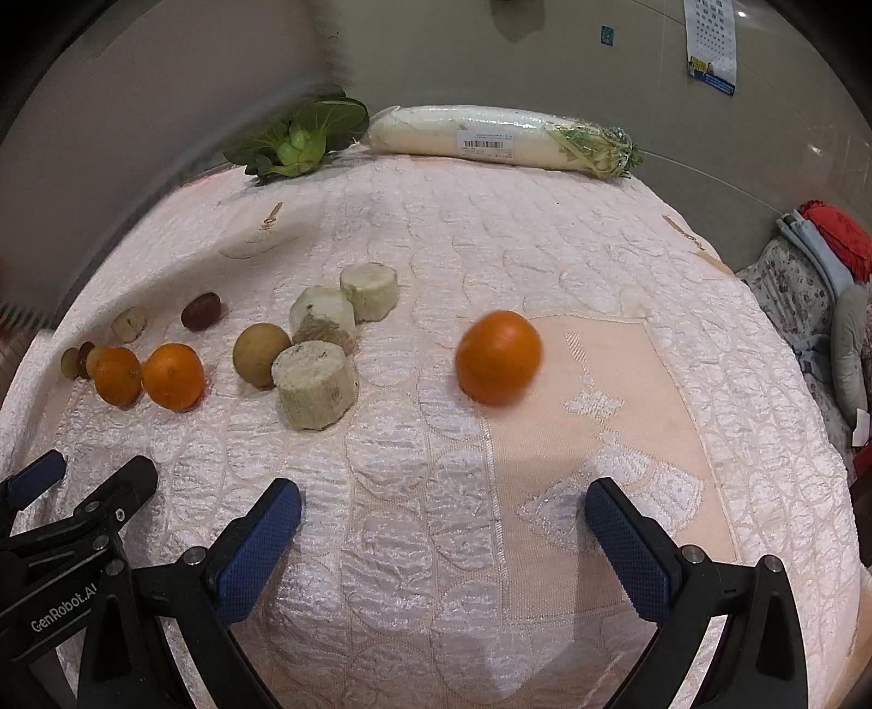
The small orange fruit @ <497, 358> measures 3 cm across.
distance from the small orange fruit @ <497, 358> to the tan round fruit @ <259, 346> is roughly 10 cm
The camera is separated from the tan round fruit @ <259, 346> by 13 cm.
